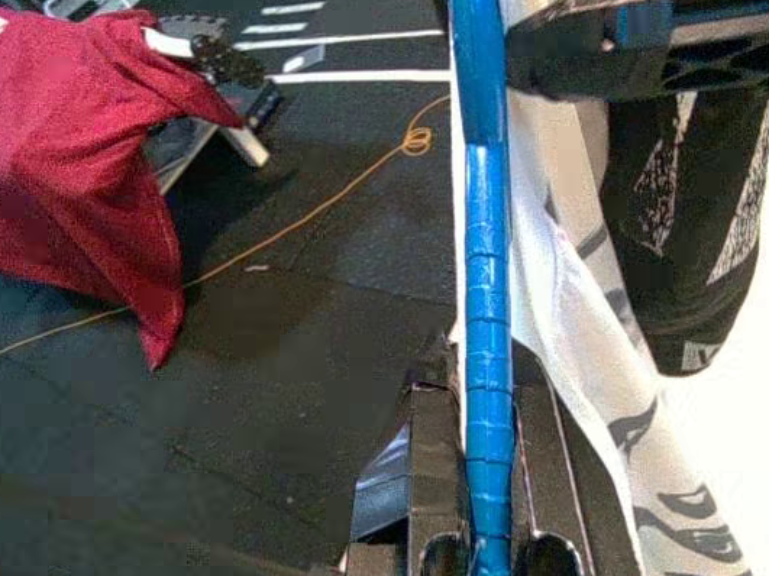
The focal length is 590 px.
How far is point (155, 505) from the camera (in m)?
1.002
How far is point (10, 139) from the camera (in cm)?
107.0
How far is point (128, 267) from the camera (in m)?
1.144
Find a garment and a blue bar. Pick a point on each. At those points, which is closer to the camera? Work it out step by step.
Garment: at (60, 99), depth ≈ 110.3 cm
Blue bar: at (474, 18), depth ≈ 9.7 cm
Comparison: 9.7 < 110.3
Closer: blue bar
